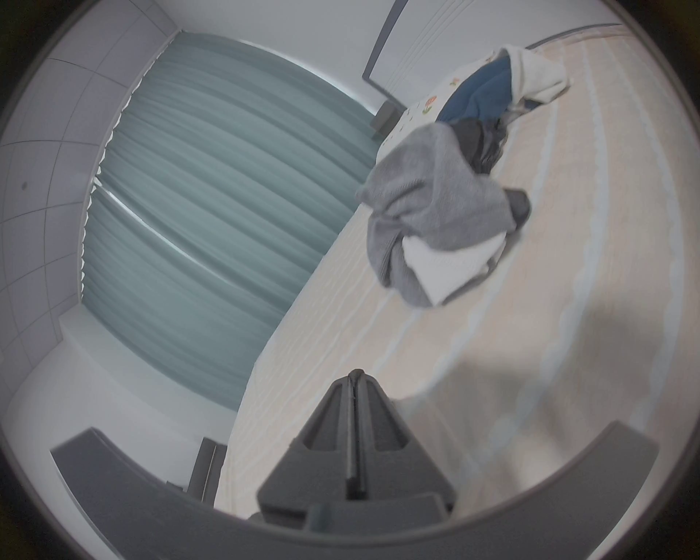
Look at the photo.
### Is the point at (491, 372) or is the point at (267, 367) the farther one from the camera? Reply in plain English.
That's the point at (267, 367).

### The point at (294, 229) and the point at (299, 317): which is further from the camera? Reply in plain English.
I think the point at (294, 229).

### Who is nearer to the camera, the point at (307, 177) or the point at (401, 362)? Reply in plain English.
Closer: the point at (401, 362)

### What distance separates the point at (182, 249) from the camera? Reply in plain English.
1208 millimetres or so.

